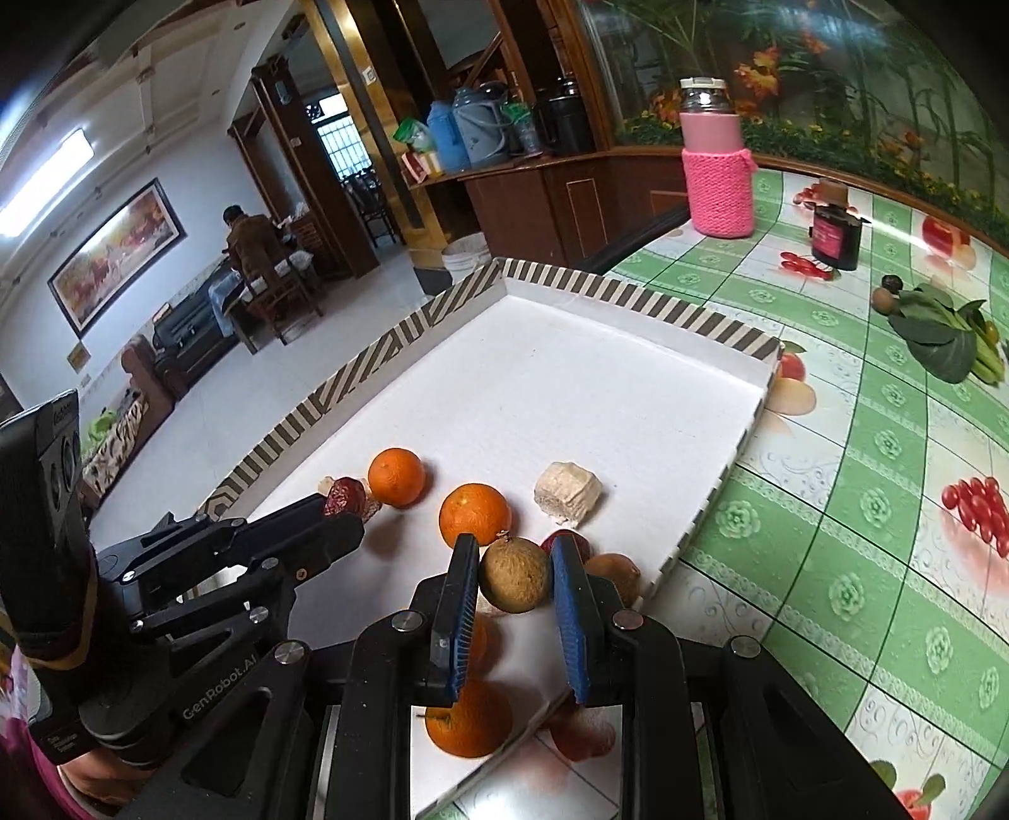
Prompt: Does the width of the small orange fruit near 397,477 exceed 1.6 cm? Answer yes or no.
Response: Yes

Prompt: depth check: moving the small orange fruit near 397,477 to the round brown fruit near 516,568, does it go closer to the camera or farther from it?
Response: closer

